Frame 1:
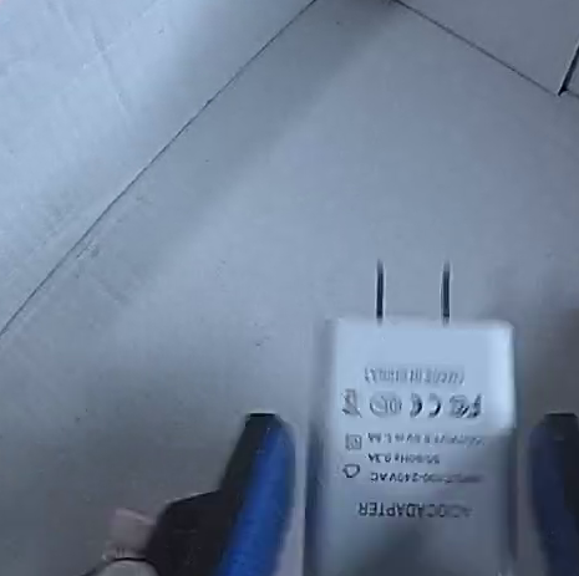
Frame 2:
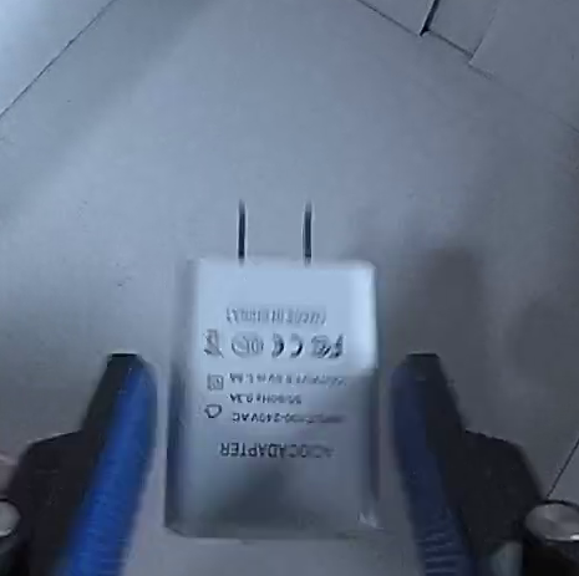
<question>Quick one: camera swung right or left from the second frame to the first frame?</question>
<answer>Left</answer>
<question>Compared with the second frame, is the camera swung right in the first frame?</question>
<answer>No</answer>
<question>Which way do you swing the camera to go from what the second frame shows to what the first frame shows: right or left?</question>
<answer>Left</answer>
